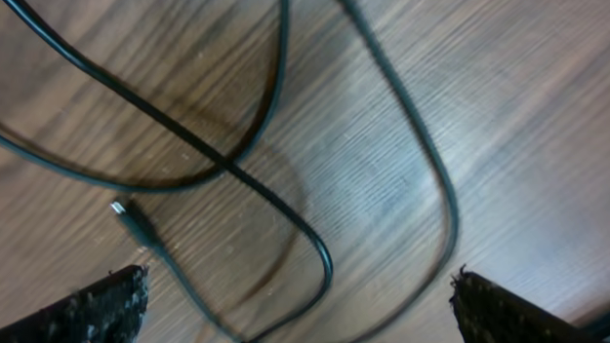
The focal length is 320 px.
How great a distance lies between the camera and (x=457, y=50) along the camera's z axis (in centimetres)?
14.3

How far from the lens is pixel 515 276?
8.50 inches

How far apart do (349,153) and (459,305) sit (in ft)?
0.288

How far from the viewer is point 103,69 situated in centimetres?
13.4

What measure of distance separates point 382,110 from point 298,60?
4.7 centimetres

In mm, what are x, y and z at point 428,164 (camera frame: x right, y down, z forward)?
(66, -4, 169)

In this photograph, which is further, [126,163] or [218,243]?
[218,243]

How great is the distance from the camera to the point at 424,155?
0.547 feet

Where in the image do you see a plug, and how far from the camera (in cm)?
(134,222), 16.8 cm

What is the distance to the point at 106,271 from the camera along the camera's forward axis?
18.3 cm

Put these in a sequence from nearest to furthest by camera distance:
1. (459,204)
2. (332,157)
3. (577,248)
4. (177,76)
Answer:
(177,76) < (332,157) < (459,204) < (577,248)

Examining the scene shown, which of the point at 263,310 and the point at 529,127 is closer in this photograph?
the point at 529,127

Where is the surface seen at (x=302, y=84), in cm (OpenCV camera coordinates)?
(-0.1, -4.0, 14.4)

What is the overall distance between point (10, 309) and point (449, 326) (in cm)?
29.1

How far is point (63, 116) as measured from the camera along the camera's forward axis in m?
0.141

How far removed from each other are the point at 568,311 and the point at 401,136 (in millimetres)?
211

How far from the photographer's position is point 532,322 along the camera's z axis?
6.5 centimetres

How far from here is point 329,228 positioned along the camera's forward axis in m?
0.183
